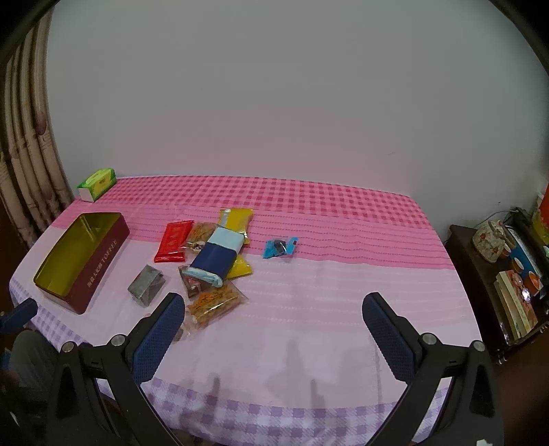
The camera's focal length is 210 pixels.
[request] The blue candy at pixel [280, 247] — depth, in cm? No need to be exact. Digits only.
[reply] 36
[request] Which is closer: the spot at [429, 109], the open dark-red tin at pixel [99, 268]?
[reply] open dark-red tin at pixel [99, 268]
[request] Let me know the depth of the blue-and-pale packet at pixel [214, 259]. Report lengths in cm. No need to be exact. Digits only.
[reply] 31
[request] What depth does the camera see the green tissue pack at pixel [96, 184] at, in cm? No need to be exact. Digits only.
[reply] 51
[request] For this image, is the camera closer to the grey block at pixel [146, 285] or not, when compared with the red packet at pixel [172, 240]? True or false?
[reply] true
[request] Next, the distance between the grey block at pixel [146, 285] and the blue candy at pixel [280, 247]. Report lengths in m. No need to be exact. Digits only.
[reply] 0.23
